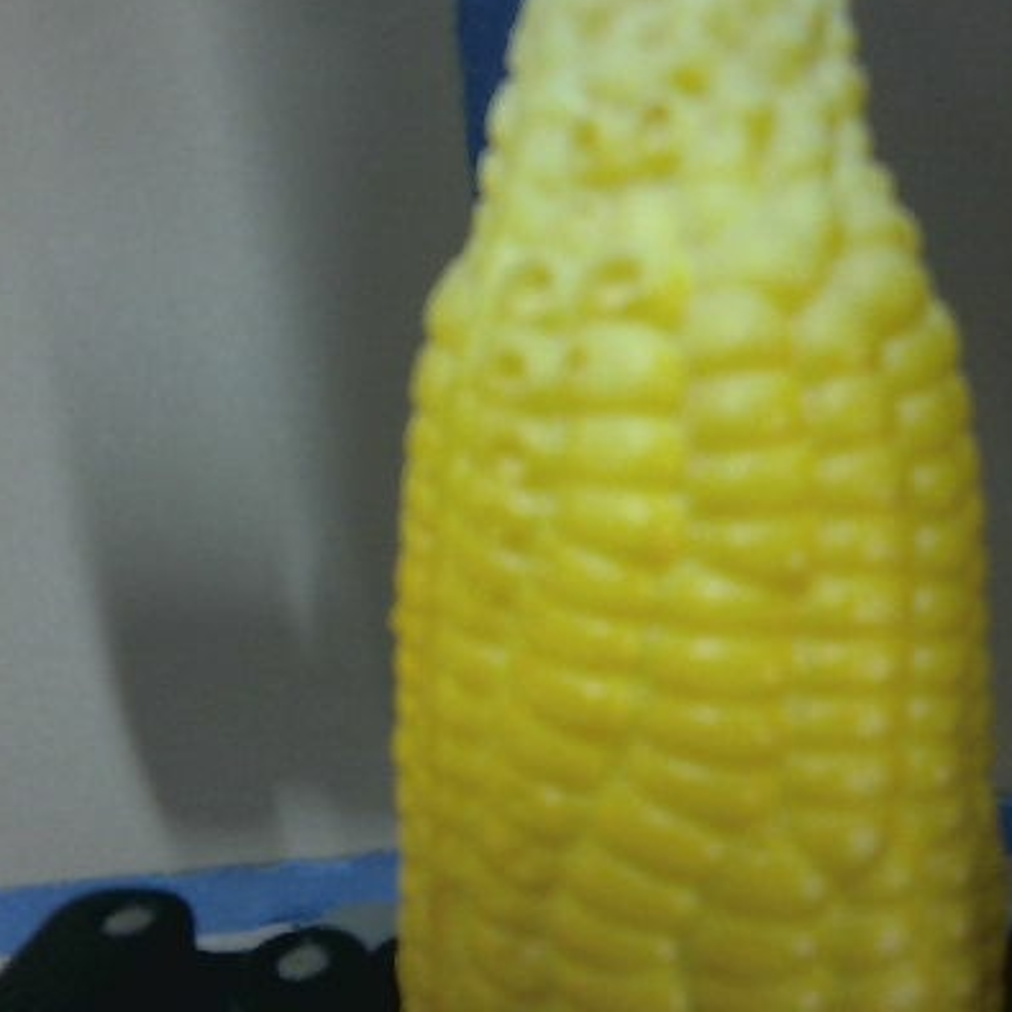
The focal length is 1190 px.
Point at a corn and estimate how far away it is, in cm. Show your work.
Position in the image: (700, 552)
Edge pixels: (413, 397), (969, 397)
Size in pixels = 969 - 413 = 556 px
Physical size ~ 4.5 cm
Depth = focal length * physical size / size in pixels = 1190 * 4.5 / 556 = 9.6 cm
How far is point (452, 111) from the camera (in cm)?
13.5
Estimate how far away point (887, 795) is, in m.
0.091
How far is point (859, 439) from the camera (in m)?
0.089
